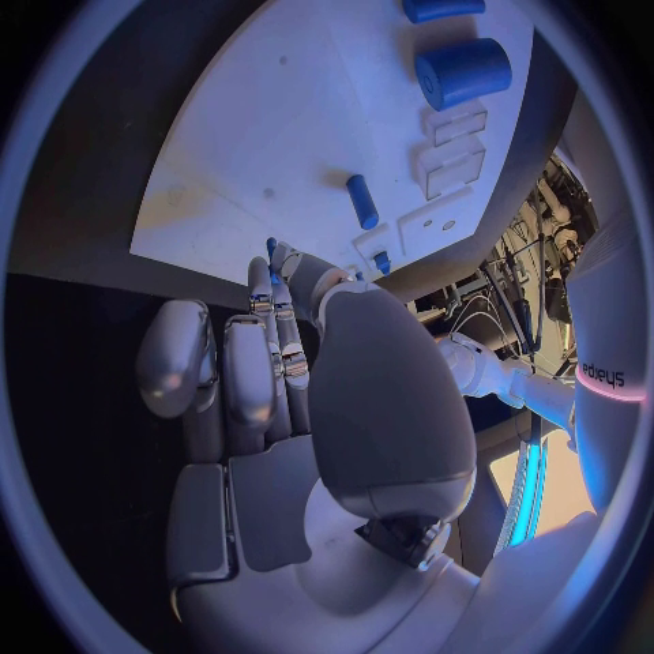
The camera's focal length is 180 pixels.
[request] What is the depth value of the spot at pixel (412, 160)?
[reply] About 136 millimetres.
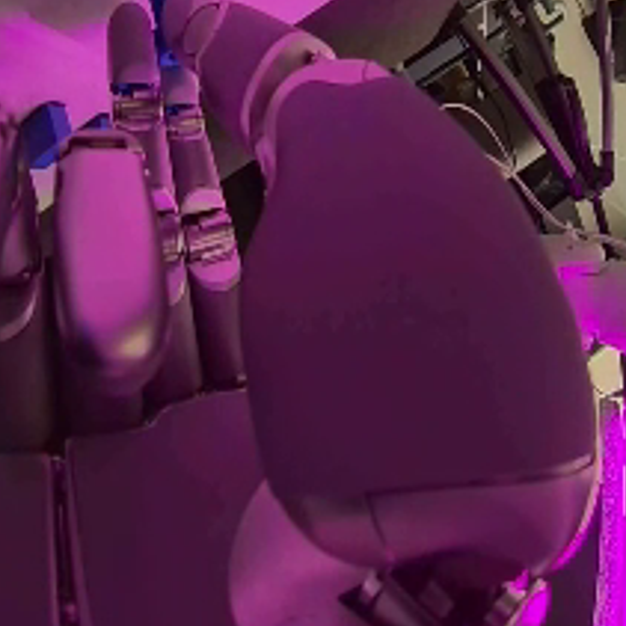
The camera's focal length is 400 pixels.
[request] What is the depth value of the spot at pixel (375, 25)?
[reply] About 338 millimetres.
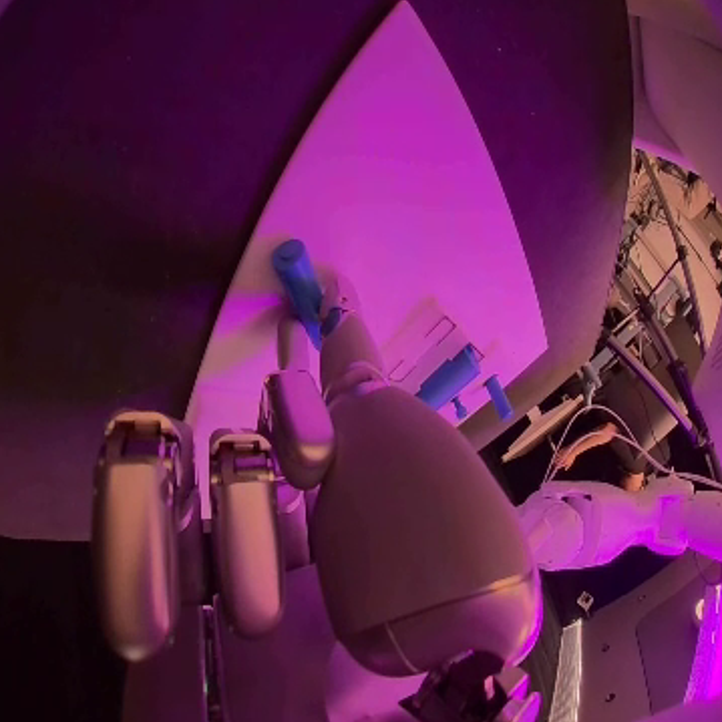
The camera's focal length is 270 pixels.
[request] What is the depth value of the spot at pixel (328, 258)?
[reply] About 121 millimetres.
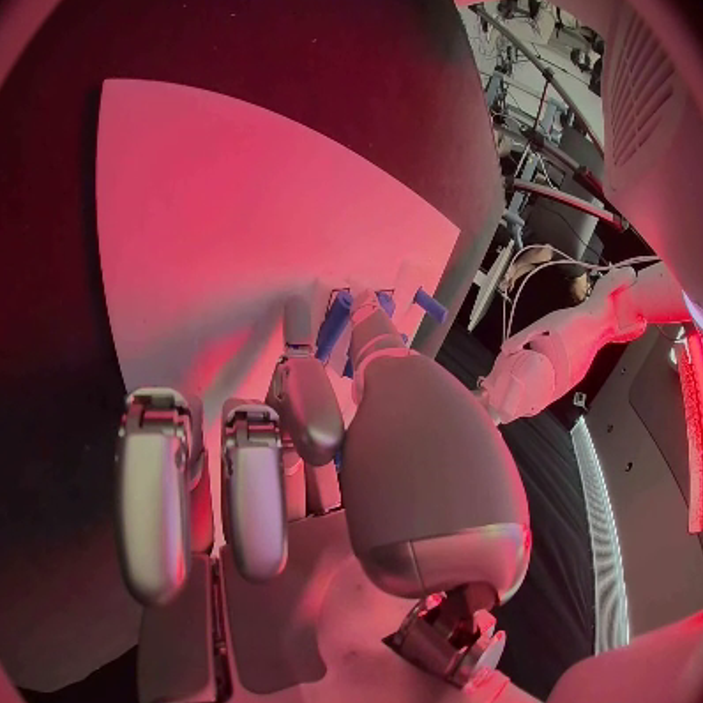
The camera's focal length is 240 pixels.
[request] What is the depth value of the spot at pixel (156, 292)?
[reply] About 74 millimetres.
